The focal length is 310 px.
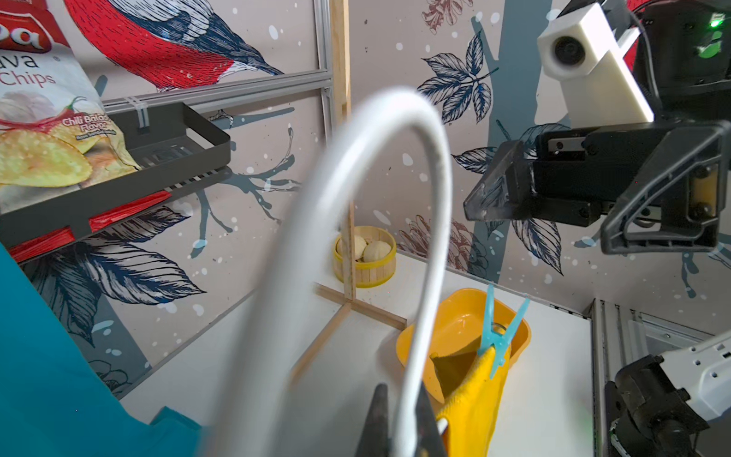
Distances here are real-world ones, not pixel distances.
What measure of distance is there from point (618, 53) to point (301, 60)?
0.723 metres

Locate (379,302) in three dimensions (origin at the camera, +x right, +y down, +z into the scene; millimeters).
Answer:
(35, 157, 721)

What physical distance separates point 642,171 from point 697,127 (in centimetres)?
3.8

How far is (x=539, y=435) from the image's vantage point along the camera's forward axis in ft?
1.559

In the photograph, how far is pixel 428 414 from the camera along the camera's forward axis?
80 mm

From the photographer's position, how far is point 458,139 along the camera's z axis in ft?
2.336

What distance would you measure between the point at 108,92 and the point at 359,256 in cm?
54.3

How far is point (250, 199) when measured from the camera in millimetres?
769

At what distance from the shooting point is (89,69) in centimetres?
47.0

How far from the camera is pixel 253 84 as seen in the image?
623mm

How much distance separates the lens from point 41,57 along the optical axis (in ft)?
1.207

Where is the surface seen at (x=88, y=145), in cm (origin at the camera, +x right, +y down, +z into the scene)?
(-30.4, -8.7, 37.0)

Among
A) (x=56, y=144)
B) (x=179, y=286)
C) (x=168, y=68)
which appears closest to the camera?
(x=56, y=144)

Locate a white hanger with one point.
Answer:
[442, 217]

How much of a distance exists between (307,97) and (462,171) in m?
0.438

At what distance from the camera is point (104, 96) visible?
1.614 ft

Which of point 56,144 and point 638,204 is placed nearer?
point 638,204

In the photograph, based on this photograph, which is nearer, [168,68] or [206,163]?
[206,163]
